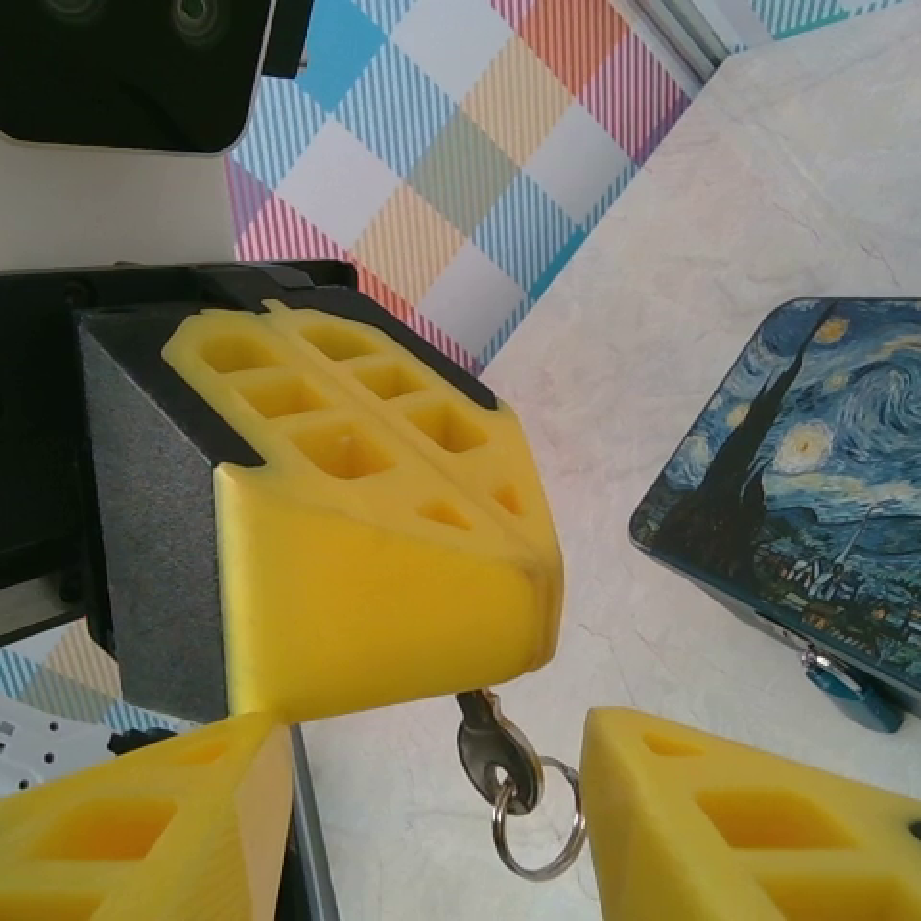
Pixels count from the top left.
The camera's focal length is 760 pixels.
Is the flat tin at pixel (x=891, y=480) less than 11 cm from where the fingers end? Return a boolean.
false
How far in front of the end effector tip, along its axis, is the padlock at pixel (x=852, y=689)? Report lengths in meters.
roughly 0.132 m
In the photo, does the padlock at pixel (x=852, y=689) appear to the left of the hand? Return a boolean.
false
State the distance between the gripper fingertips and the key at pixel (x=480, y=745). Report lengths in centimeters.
roughly 0.9 cm
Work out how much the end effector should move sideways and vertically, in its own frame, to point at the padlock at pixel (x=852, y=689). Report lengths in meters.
right 0.148 m, then down 0.113 m
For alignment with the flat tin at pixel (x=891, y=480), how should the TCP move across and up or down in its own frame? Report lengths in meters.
right 0.149 m, then down 0.039 m
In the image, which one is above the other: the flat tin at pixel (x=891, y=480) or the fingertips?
the flat tin at pixel (x=891, y=480)
